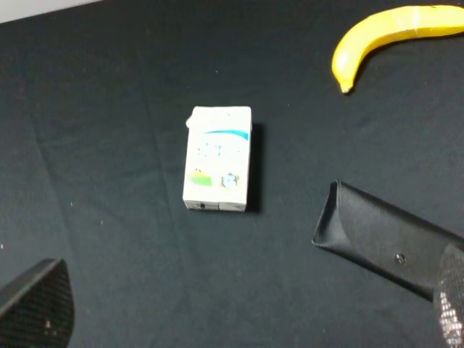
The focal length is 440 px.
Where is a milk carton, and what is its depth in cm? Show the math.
Location: (218, 159)
Edges: (214, 209), (220, 107)
Apparent size = √((220 - 214)² + (209 - 107)²) = 102 px
Physical size ≈ 11.2 cm
Depth = focal length × physical size / apparent size = 440 × 11.2 / 102 = 48.3 cm
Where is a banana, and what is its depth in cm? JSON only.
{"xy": [391, 35], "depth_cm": 52.6}
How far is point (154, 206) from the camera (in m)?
0.495
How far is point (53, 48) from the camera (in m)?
0.569
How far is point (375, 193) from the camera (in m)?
0.486
